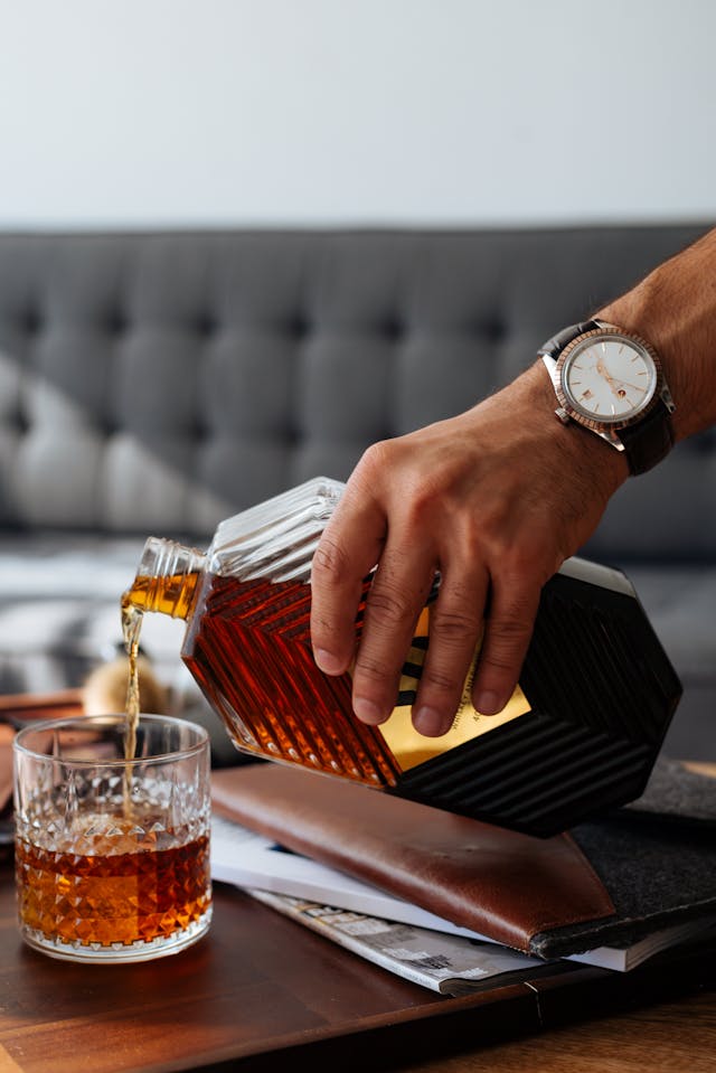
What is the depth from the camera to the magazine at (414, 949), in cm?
57.4
